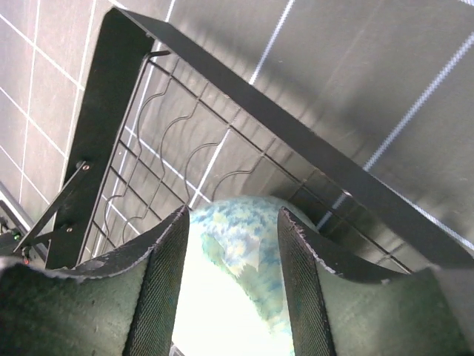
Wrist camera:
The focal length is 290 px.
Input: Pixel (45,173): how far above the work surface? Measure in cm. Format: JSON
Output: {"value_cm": 0.0}
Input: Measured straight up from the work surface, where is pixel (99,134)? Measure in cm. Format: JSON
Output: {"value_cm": 4.8}
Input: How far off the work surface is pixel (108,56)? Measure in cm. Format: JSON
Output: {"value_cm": 5.7}
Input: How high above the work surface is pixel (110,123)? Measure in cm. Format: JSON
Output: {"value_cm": 3.9}
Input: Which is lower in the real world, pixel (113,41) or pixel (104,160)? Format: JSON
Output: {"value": "pixel (104,160)"}
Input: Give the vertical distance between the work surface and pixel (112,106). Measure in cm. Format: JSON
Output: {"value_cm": 4.2}
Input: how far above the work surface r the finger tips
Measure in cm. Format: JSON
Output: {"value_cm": 9.4}
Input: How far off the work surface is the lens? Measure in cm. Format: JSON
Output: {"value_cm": 21.1}
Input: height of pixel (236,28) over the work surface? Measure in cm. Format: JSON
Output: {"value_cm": 0.0}
